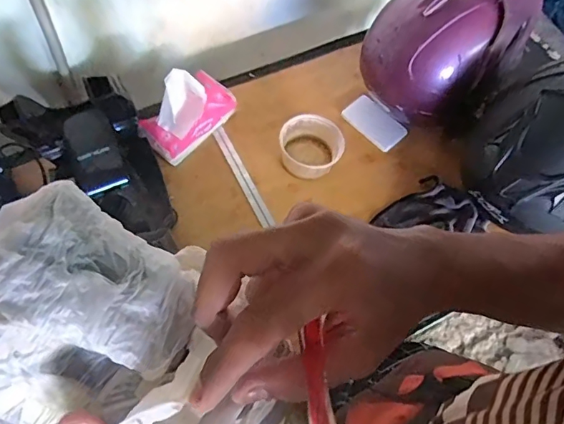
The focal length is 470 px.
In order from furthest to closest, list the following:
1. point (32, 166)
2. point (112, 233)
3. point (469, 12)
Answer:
1. point (32, 166)
2. point (469, 12)
3. point (112, 233)

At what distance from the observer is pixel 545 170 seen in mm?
634

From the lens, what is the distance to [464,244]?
291 millimetres

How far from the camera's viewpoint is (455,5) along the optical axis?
73.2 centimetres

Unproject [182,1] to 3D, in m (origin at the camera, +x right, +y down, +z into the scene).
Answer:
(-0.187, -0.396, 0.879)

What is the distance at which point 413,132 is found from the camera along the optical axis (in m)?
0.915

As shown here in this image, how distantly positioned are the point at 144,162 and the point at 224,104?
18.2 centimetres

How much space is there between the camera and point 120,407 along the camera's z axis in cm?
21.6

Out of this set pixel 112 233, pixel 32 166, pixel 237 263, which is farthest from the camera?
pixel 32 166

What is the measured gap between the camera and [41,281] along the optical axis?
7.76 inches

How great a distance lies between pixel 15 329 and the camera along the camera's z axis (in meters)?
0.189

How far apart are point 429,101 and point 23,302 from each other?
2.383 ft

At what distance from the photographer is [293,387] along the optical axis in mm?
213

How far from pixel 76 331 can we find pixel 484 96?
2.662 feet

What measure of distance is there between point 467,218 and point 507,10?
1.154 ft

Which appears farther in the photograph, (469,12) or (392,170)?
(392,170)

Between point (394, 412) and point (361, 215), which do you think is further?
point (361, 215)

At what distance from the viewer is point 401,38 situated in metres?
0.763

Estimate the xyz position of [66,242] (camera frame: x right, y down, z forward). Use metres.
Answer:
(-0.096, 0.014, 0.209)

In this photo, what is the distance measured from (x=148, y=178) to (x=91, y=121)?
131mm

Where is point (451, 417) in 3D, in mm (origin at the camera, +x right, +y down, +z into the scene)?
(140, 170, 386)

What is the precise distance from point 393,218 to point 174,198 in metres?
0.396

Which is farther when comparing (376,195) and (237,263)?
(376,195)
